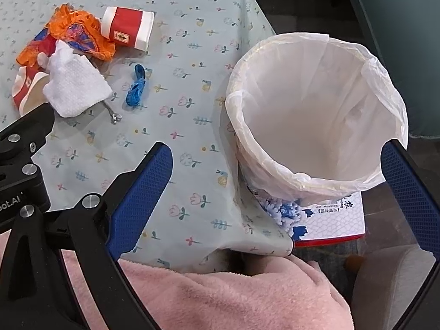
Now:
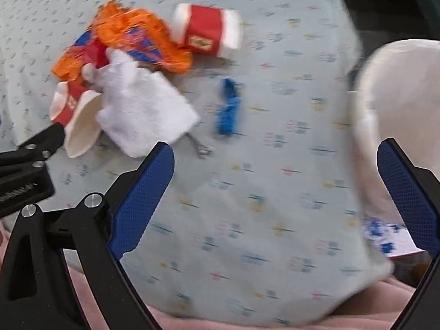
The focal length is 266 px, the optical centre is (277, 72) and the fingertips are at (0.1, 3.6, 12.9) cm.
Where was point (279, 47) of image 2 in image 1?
[185, 41]
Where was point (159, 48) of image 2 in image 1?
[94, 41]
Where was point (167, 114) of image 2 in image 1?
[90, 86]
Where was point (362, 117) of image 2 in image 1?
[229, 94]
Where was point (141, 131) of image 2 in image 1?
[70, 98]
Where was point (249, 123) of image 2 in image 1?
[151, 98]
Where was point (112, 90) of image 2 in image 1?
[54, 68]
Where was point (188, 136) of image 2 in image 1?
[106, 107]
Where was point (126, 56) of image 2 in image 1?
[65, 44]
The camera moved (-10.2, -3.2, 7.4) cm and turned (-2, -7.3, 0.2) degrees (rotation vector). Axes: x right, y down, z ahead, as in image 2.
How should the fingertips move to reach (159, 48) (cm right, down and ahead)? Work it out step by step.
Match in image 1: (94, 41)
Lens distortion: too large to triangulate
Estimated depth ≈ 31.8 cm
Right of the camera ≈ -15.2 cm
Down from the camera ≈ -3.2 cm
From the fingertips = (right, down, depth) − fingertips = (-15.2, -3.2, 31.8) − (0.1, 3.6, 12.9) = (-15.3, -6.8, 18.9) cm
If I closed now, would that point be between the fingertips? no
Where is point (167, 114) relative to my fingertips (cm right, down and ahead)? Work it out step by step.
Match in image 1: (90, 86)
Lens distortion: noticeable, but triangulation still works here
Corrected for the turn = (90, 86) rotated by (2, 7.3, -0.2) degrees = (137, 77)
Parallax in y = 77 − 114 = -37 px
Pixels from centre = 77 − 72 = 5 px
Depth = (focal length × move down − pixels from centre × move ahead) ÷ parallax = (266 × (-3.2) − 5 × 7.4) ÷ (-37) = (-851.2 − 37) ÷ (-37) = -888.2 ÷ (-37) = 24.0 cm
Right of the camera ≈ -10.6 cm
Down from the camera ≈ 4.0 cm
From the fingertips = (right, down, depth) − fingertips = (-10.6, 4.0, 24.0) − (0.1, 3.6, 12.9) = (-10.7, 0.4, 11.1) cm
If I closed now, would that point be between the fingertips? no
